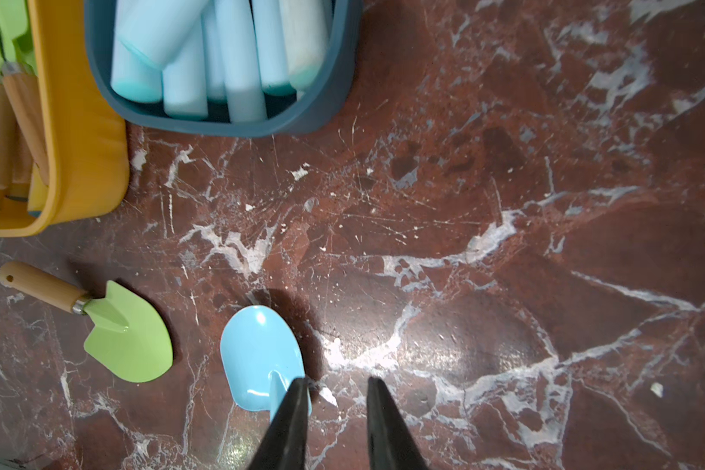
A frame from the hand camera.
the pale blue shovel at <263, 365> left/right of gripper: left
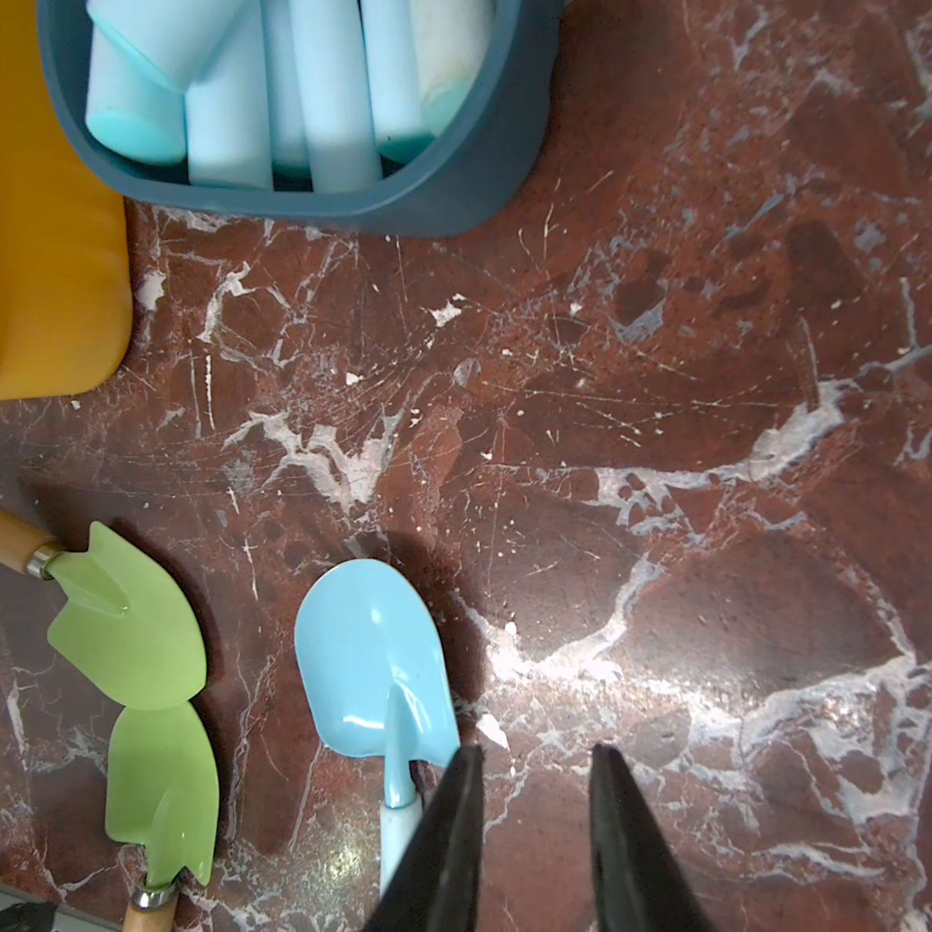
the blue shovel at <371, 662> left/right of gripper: left
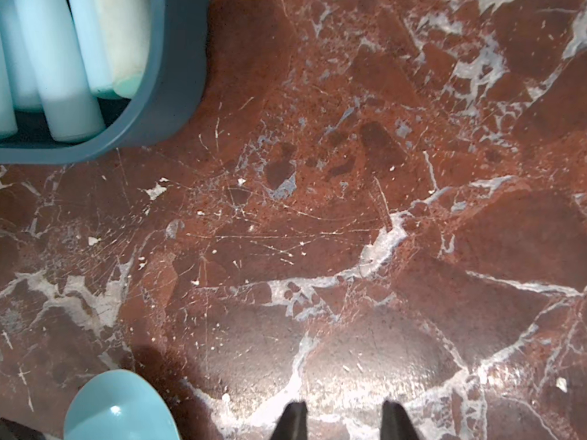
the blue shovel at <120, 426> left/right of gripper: left
